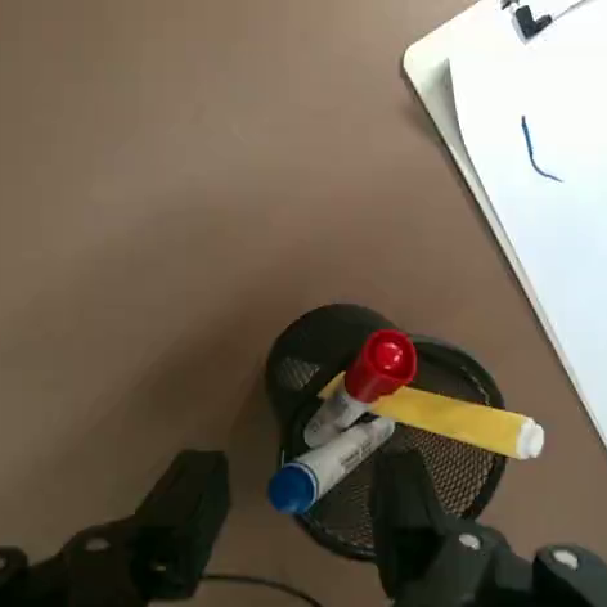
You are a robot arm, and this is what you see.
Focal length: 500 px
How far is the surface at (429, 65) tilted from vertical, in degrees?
89
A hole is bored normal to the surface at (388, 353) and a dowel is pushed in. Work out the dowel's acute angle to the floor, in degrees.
74
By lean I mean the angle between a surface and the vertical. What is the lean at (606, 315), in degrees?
89
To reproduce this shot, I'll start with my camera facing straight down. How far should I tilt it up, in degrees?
13
